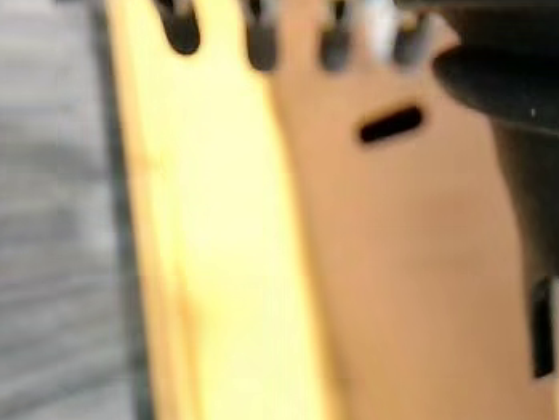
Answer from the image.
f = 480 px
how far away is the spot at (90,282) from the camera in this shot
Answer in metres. 0.57
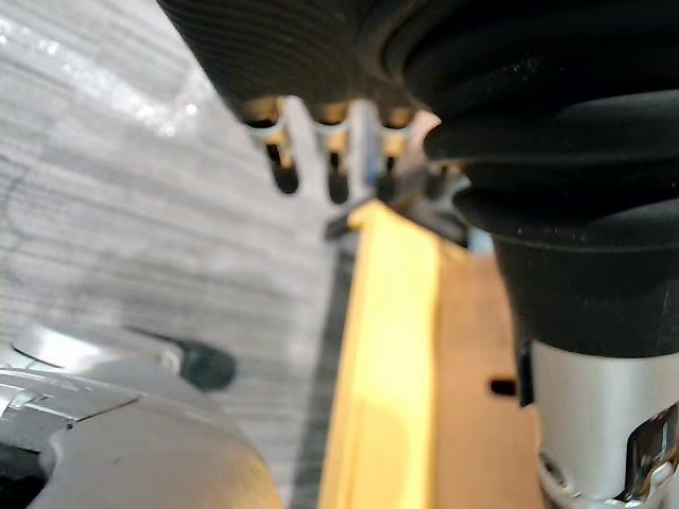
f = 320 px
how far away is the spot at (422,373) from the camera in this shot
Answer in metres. 0.51
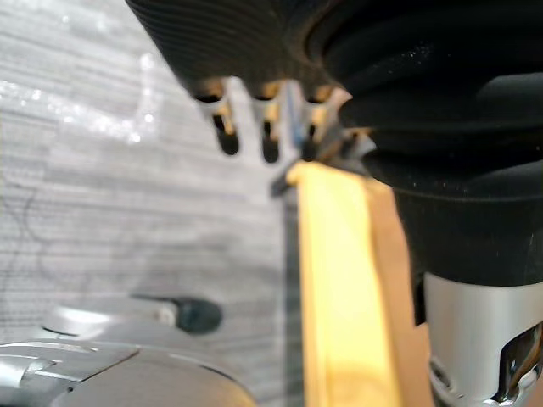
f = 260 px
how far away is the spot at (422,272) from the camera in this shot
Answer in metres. 0.07
